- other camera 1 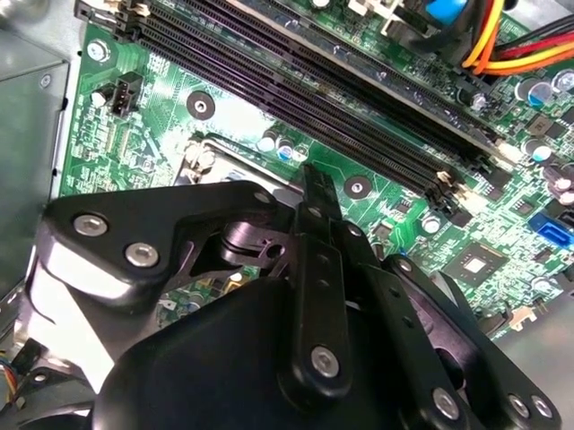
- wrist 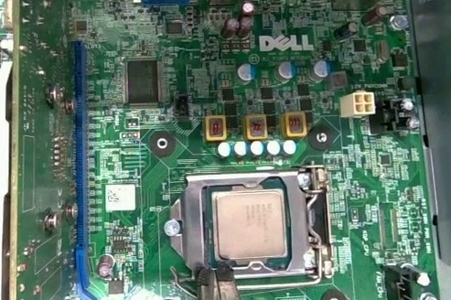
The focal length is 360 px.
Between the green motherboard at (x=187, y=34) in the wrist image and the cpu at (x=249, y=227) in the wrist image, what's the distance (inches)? Just about 3.7 inches.
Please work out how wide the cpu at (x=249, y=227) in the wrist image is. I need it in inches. 1.3 inches wide.
